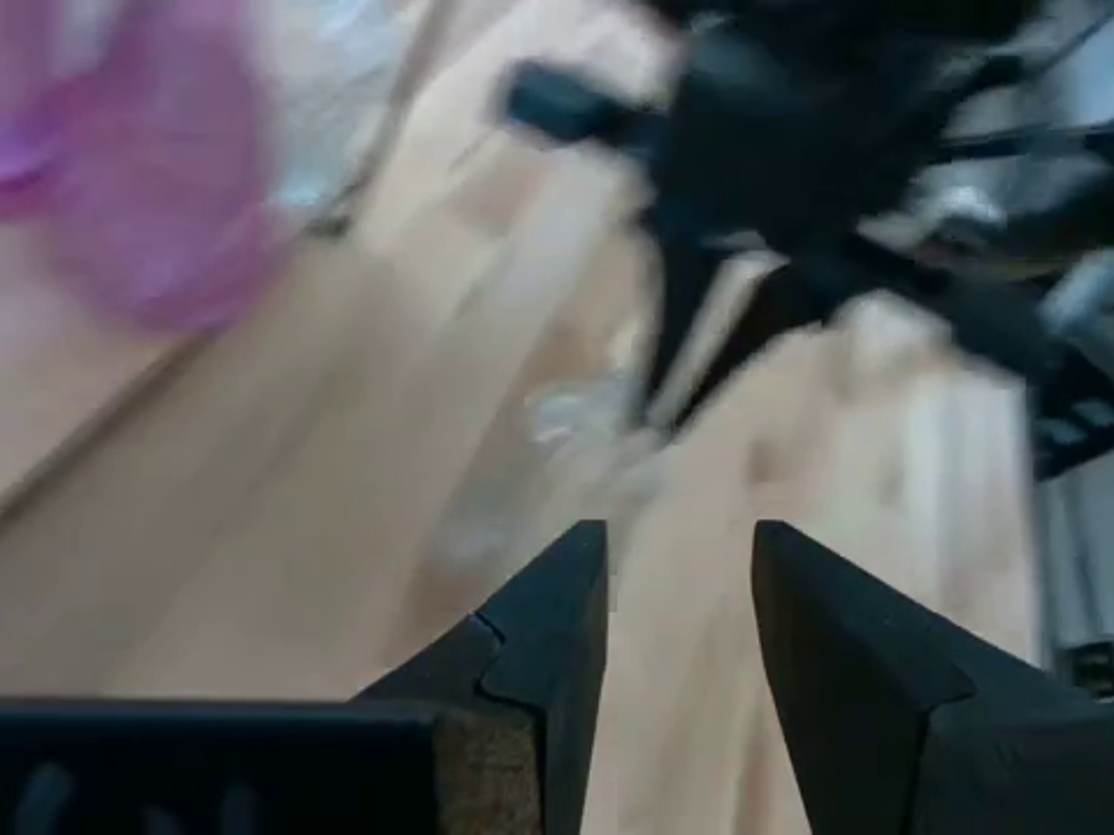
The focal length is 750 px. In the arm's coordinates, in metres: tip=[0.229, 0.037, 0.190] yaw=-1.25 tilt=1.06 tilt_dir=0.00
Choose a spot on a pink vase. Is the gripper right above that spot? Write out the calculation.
Pink vase: at (165, 240)
Where the gripper would land: (353, 786)
Error right in the picture ≈ -0.103 m
Error up in the picture ≈ 0.127 m
Picture right, in the arm's axes = (cos(yaw), sin(yaw)) = (cos(-1.25), sin(-1.25)) = (0.315, -0.949)
Picture up, in the arm's axes = (-sin(yaw), cos(yaw)) = (0.949, 0.315)
Move = error right · picture right + error up · picture up = -0.103 · (0.315, -0.949) + 0.127 · (0.949, 0.315) = (0.088, 0.138) m
New position = tip + move = (0.229, 0.037) + (0.088, 0.138) = (0.317, 0.175) m
Distance to move = √(0.088² + 0.138²) = 0.164 m
Lined up (within 0.02 m)? 0.164 ≥ 0.02, so no
